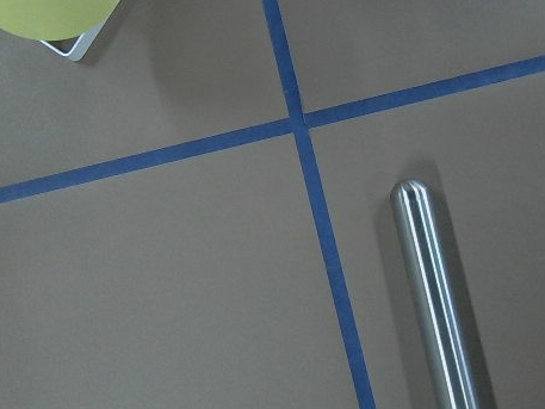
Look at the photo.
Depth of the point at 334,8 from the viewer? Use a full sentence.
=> The point at 334,8 is at a depth of 34.3 centimetres.
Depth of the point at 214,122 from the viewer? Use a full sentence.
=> The point at 214,122 is at a depth of 35.1 centimetres.
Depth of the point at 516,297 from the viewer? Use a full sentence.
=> The point at 516,297 is at a depth of 33.6 centimetres.
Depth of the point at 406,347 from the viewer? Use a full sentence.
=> The point at 406,347 is at a depth of 34.3 centimetres.
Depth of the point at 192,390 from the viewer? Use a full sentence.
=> The point at 192,390 is at a depth of 35.5 centimetres.
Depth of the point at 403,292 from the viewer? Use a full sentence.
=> The point at 403,292 is at a depth of 34.2 centimetres.
